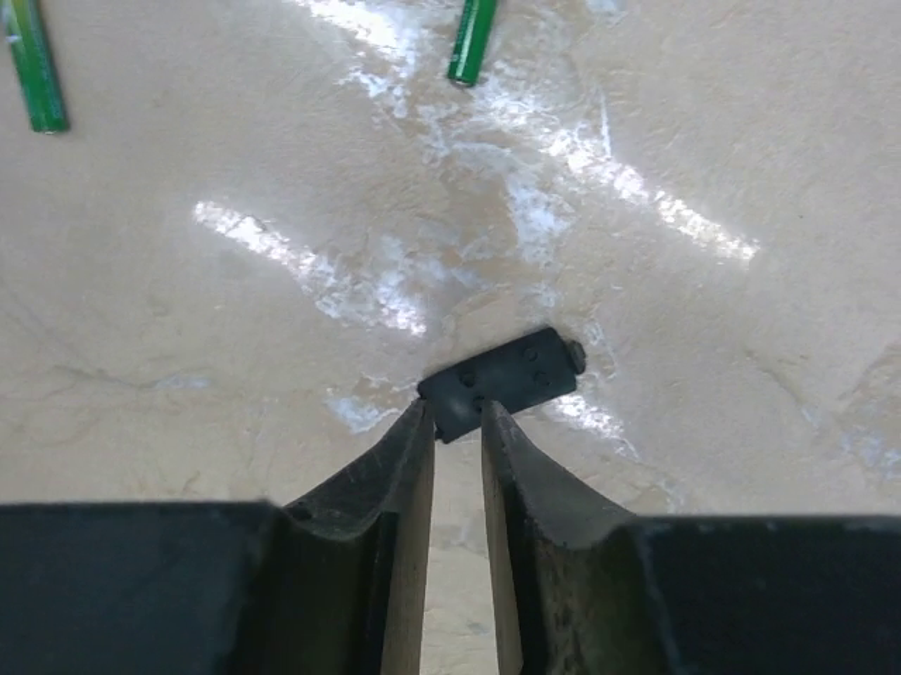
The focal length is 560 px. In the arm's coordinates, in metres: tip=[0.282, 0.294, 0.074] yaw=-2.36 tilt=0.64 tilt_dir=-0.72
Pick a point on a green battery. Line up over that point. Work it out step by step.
Green battery: at (48, 120)
Going straight down, the gripper lands at: (466, 357)
Error right in the picture ≈ -0.140 m
Error up in the picture ≈ 0.084 m
Picture right, in the arm's axes = (cos(yaw), sin(yaw)) = (cos(-2.36), sin(-2.36)) = (-0.710, -0.704)
Picture up, in the arm's axes = (-sin(yaw), cos(yaw)) = (0.704, -0.710)
Move = error right · picture right + error up · picture up = -0.140 · (-0.710, -0.704) + 0.084 · (0.704, -0.710) = (0.159, 0.039) m
Goal = tip + move = (0.282, 0.294) + (0.159, 0.039) = (0.441, 0.333) m
Distance to move = √(0.159² + 0.039²) = 0.164 m
Lined up before the move (within 0.02 m)? 0.164 ≥ 0.02, so no
